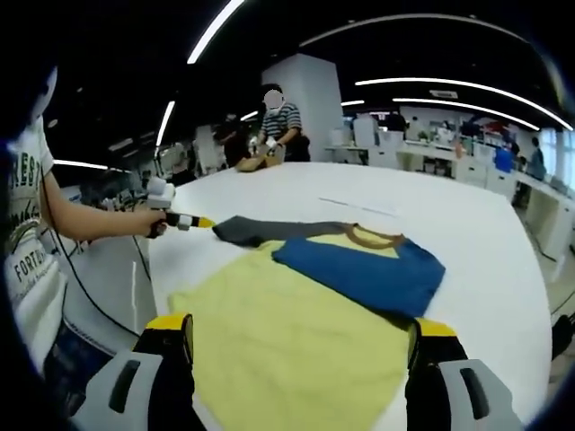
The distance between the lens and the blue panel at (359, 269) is 30.4cm.
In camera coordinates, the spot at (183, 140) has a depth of 403.0cm.
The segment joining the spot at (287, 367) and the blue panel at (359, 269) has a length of 19.5cm.
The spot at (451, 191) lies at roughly 59.4cm from the camera.
